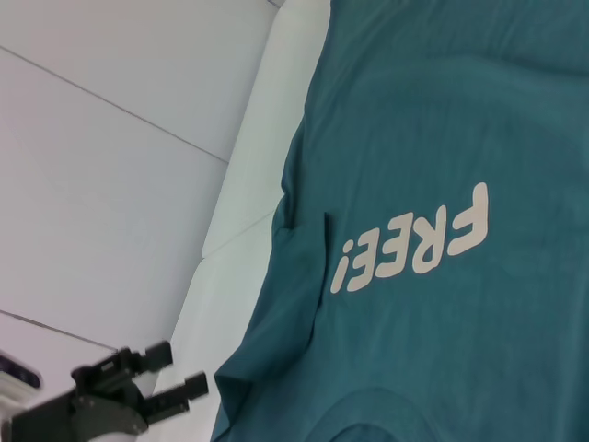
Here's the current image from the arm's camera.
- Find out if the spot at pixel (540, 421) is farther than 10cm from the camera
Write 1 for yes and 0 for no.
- 1
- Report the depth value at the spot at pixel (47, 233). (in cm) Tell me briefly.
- 87.4cm, roughly.
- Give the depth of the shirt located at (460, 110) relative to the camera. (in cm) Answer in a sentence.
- It's 43.2cm away.
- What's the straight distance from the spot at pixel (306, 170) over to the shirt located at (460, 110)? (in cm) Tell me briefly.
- Roughly 25.6cm in a straight line.
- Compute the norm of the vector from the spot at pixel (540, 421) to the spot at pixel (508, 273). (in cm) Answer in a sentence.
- That's roughly 8.5cm.
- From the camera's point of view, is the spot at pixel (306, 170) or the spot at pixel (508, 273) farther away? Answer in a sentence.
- The spot at pixel (306, 170) sits farther back.
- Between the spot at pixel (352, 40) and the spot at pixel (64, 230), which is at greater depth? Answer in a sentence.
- The spot at pixel (64, 230) is further away.
